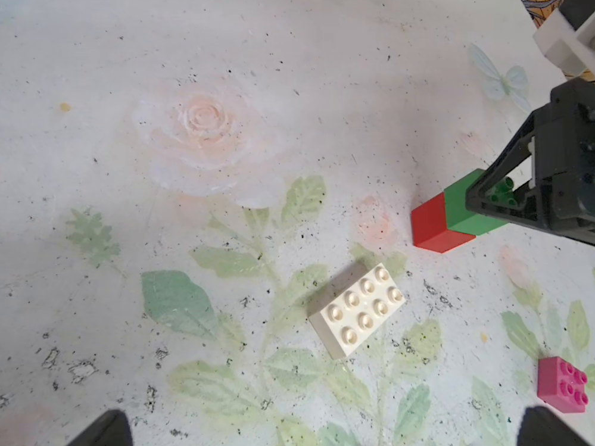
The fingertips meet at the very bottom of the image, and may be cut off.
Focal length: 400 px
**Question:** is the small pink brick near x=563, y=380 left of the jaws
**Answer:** No.

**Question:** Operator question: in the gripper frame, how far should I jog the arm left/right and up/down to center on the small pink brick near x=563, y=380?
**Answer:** Right by 19.2 cm, down by 18.1 cm.

